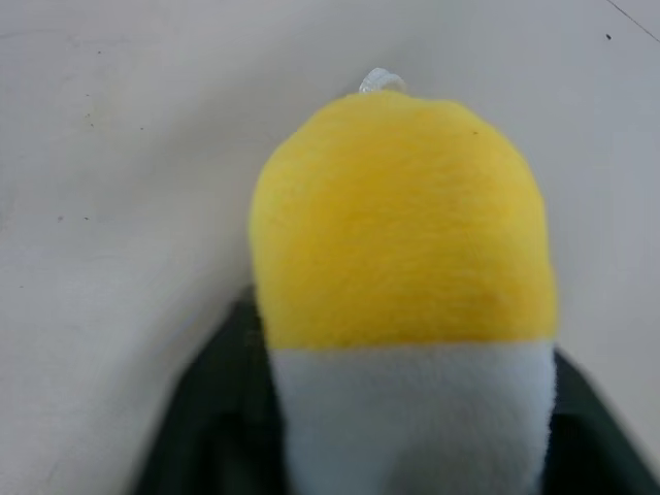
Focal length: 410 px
Does the egg-shaped plush toy at pixel (401, 226) lie beyond 3 cm of the camera?
yes
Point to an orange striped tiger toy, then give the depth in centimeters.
orange striped tiger toy not found
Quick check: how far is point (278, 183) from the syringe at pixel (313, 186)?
not visible
